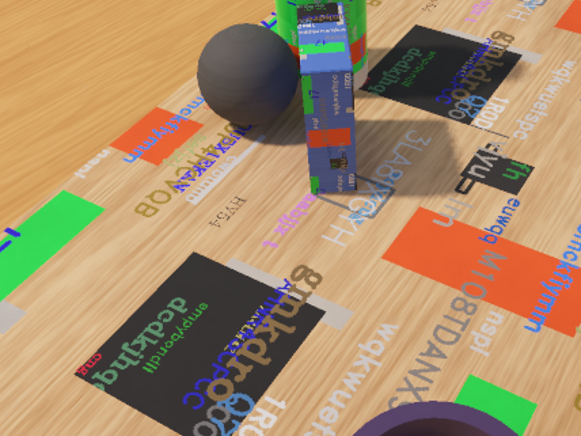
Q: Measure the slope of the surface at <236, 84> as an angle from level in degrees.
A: ~66 deg
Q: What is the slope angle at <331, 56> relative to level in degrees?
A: ~0 deg
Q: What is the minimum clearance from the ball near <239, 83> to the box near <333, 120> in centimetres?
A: ~0.5 cm
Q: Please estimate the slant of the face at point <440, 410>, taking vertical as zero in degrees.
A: ~88 deg
